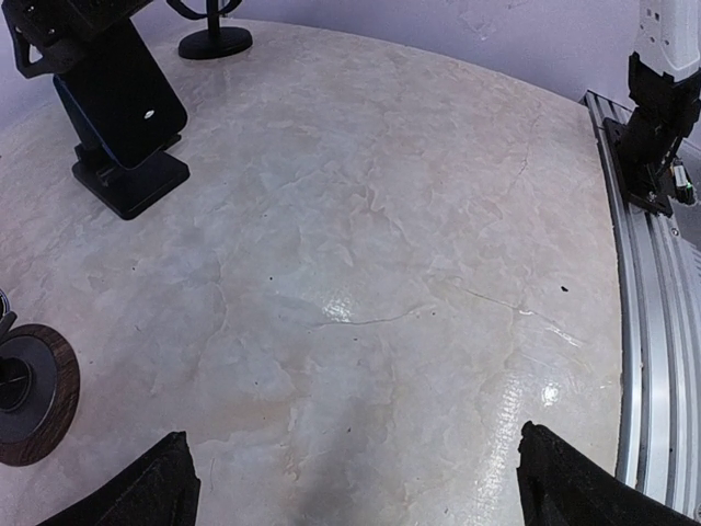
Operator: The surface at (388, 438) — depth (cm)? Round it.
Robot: Roughly 18 centimetres
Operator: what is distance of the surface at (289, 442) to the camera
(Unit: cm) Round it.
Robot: Roughly 18 centimetres
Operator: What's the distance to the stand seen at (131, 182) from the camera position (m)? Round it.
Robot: Roughly 0.28 metres
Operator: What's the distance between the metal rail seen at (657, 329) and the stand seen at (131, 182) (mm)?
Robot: Roughly 438 millimetres
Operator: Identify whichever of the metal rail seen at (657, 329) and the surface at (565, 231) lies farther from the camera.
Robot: The surface at (565, 231)
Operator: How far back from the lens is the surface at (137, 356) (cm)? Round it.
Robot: Roughly 20 centimetres
